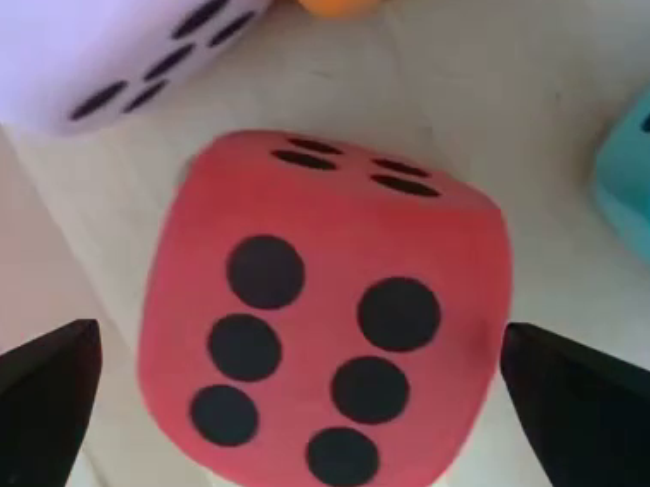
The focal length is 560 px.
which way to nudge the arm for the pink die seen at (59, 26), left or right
left
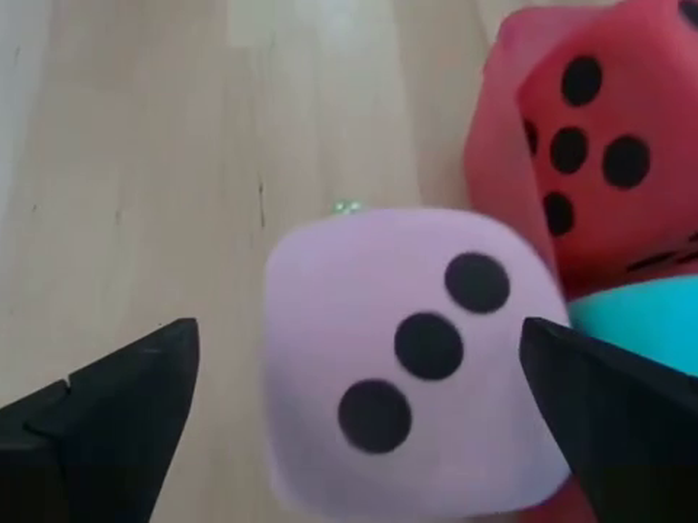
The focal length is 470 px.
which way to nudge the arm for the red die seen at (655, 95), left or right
right
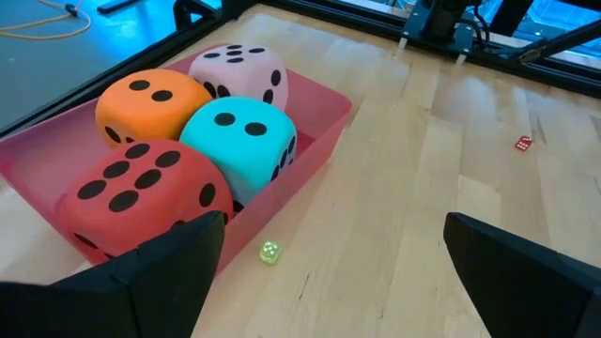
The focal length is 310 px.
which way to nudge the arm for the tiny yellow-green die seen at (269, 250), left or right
left
